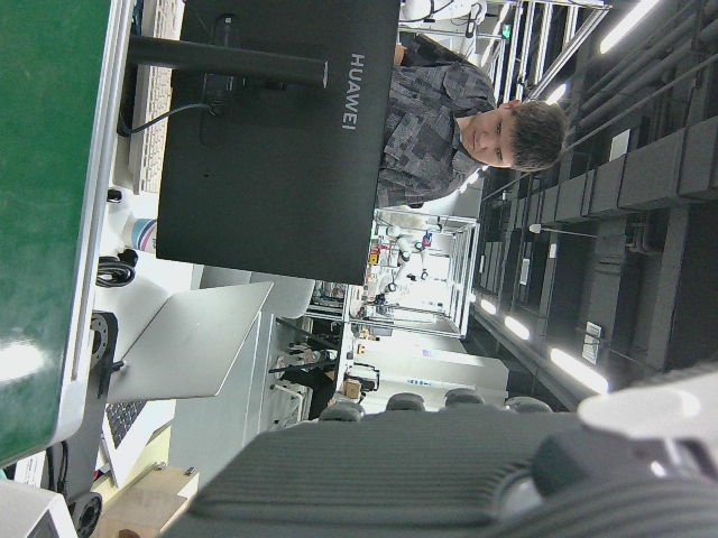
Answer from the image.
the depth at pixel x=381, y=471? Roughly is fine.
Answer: 0.09 meters
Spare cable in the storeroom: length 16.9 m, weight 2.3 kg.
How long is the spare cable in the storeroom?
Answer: The spare cable in the storeroom is 16.9 m long.
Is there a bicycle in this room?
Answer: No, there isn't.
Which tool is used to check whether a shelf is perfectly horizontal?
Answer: A spirit level.
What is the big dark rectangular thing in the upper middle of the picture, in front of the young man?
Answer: It is the back of a computer monitor.
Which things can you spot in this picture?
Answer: A monitor, a laptop, a keyboard, a person, cables, ceiling lights and a green surface.
